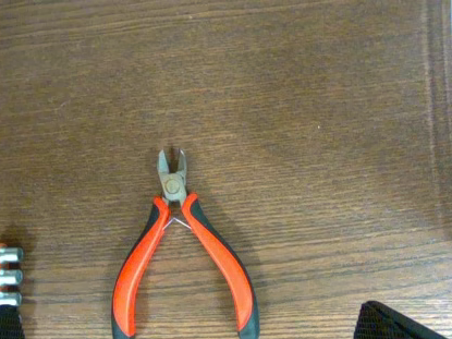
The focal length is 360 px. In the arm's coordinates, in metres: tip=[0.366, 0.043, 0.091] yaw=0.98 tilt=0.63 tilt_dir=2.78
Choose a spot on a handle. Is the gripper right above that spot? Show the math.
Handle: at (228, 262)
Going straight down, the gripper lands at: (218, 288)
Offset right in the picture ~ 0.006 m
Offset up in the picture ~ 0.015 m
Picture right, in the arm's axes = (cos(yaw), sin(yaw)) = (cos(0.98), sin(0.98)) = (0.557, 0.830)
Picture up, in the arm's axes = (-sin(yaw), cos(yaw)) = (-0.830, 0.557)
Move = offset right * picture right + offset up * picture up = 0.006 * (0.557, 0.830) + 0.015 * (-0.830, 0.557) = (-0.009, 0.013) m
Target = tip + move = (0.366, 0.043) + (-0.009, 0.013) = (0.357, 0.056) m
Distance to move = sqrt((-0.009)**2 + 0.013**2) = 0.016 m
Lined up (within 0.02 m)? 0.016 < 0.02, so yes
